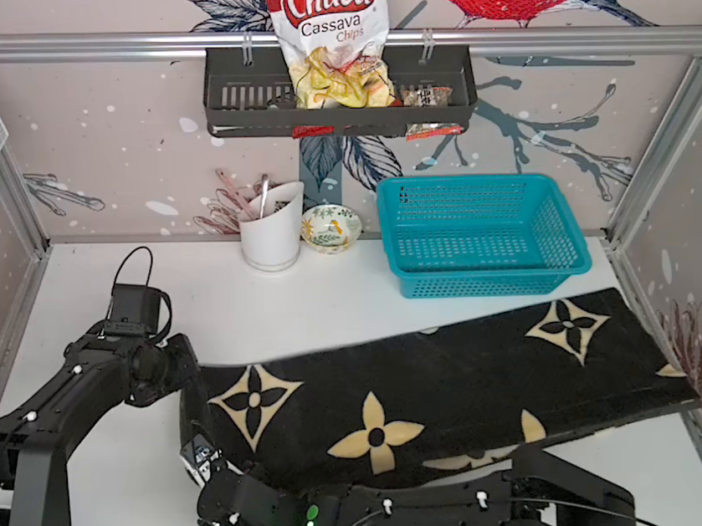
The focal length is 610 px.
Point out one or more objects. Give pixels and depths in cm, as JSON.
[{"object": "teal plastic basket", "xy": [469, 234], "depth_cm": 124.3}, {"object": "white utensil cup", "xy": [271, 227], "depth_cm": 109.4}, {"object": "small patterned bowl", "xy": [327, 228], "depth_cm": 123.5}, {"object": "red Chuba chips bag", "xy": [326, 2], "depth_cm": 81.1}]
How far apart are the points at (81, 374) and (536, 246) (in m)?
0.93
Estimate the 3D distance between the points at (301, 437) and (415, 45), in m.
0.63
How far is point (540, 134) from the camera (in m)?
1.14
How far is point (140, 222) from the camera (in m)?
1.25
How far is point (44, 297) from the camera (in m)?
1.16
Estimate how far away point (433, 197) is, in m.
1.22
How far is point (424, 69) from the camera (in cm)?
93.6
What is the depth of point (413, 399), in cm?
97.1
